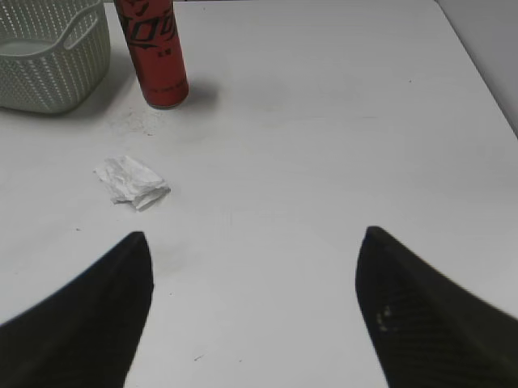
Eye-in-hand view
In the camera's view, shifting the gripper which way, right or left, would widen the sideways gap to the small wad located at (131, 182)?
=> right
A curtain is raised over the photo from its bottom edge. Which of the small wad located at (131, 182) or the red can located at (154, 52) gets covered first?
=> the small wad
